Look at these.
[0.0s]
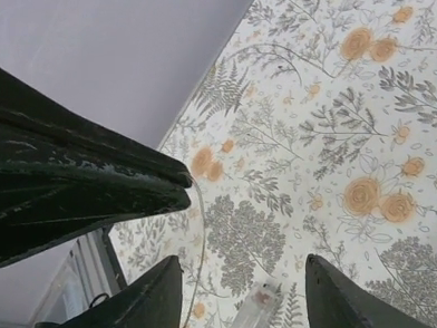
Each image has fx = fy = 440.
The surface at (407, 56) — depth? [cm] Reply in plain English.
Approximately 43 centimetres.

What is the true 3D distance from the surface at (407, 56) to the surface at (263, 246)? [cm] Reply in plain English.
25 centimetres

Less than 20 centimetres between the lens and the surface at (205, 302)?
no

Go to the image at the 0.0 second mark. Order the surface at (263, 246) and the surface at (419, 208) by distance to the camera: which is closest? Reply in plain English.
The surface at (419, 208) is nearer the lens.

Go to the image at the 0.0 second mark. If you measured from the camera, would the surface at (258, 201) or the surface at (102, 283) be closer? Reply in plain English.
The closer one is the surface at (258, 201).

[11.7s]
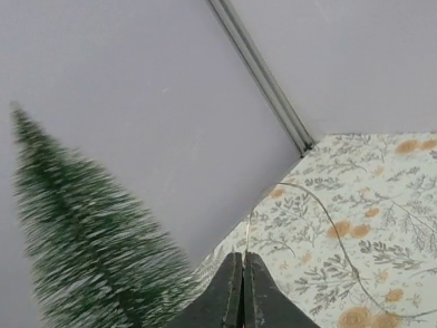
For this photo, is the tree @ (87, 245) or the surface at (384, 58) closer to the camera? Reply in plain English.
Looks like the tree @ (87, 245).

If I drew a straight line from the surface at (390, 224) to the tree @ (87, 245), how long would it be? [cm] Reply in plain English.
~46 centimetres

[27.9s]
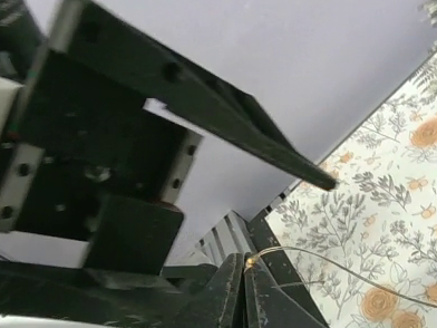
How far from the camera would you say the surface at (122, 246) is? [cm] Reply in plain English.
Roughly 22 centimetres from the viewpoint.

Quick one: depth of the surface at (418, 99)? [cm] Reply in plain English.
56 centimetres, roughly.

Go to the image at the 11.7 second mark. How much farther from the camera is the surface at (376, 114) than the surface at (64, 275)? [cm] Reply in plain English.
It's 53 centimetres deeper.

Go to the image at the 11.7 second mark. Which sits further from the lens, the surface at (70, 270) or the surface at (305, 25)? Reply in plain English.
I'd go with the surface at (305, 25).

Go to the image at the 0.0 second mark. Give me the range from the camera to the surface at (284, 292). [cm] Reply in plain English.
The depth is 44 centimetres.

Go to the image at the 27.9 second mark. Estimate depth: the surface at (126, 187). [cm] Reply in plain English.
23 centimetres.

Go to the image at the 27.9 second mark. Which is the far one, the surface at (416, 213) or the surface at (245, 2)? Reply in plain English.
The surface at (245, 2) is further.

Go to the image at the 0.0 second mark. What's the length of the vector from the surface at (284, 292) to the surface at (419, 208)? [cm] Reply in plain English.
Just about 16 centimetres.

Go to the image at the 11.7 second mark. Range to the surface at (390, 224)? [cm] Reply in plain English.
59 centimetres, roughly.

